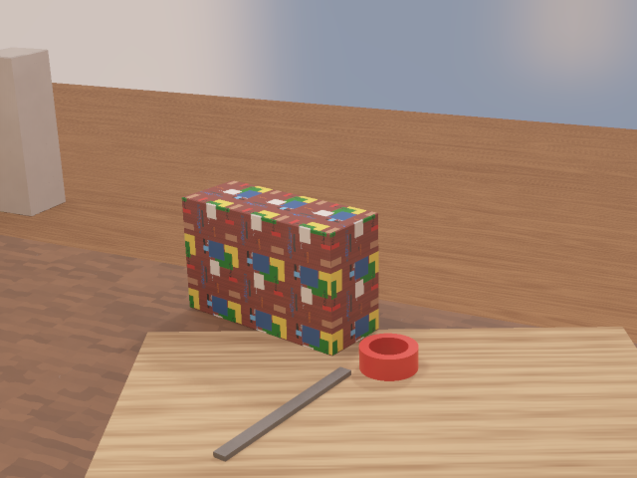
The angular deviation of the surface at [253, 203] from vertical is 90°.
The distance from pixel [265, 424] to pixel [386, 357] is 119mm.
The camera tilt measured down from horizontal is 20°.
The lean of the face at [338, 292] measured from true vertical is 0°.
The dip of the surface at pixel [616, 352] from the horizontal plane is 0°.
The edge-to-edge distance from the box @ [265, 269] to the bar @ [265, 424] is 27mm.
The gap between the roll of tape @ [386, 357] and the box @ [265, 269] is 24mm.
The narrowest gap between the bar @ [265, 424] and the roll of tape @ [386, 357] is 9mm.
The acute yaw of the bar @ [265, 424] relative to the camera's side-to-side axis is 54°.
